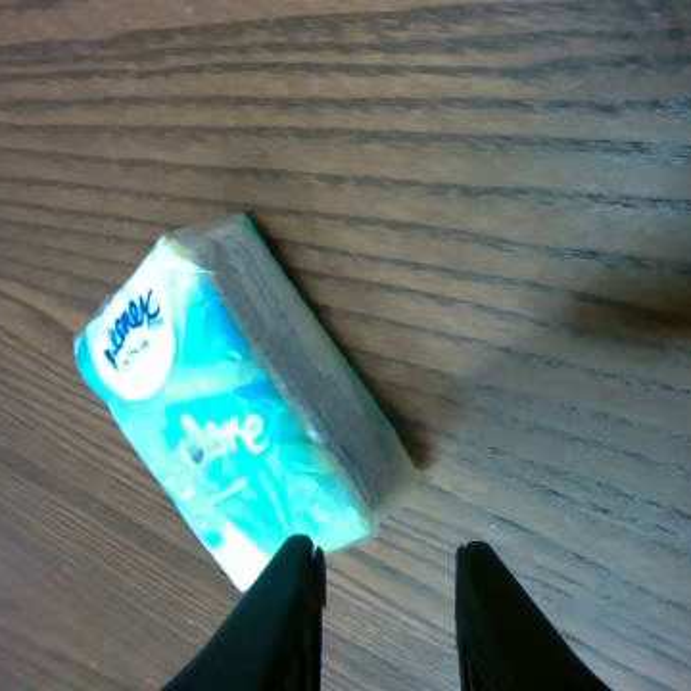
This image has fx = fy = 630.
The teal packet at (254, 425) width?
7.0 centimeters
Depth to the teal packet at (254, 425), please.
12.4 centimeters
